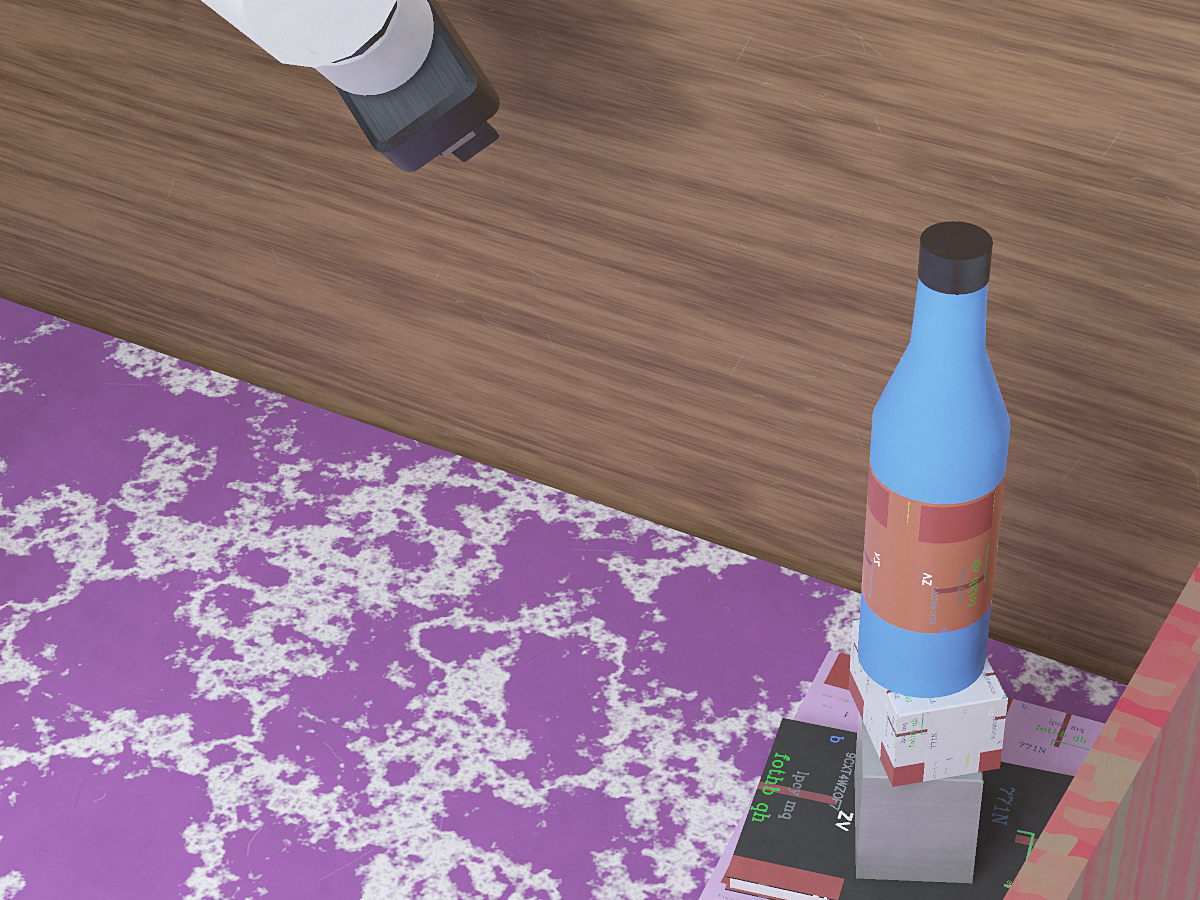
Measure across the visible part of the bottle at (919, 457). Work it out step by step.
Actual size ≈ 5.8 cm
Edge pixels: (870, 454), (1005, 464)
Size in pixels = √((1005 - 870)² + (464 - 454)²) = 135 px
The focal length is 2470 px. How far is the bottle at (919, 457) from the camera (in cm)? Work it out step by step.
Depth = focal length · actual size / size in pixels = 2470 · 5.8 / 135 = 106.1 cm
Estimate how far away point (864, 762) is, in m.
1.176
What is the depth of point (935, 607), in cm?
110.9
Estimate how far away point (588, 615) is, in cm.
140.1
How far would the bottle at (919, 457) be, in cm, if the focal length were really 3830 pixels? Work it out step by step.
Depth = focal length · actual size / size in pixels = 3830 · 5.8 / 135 = 164.5 cm
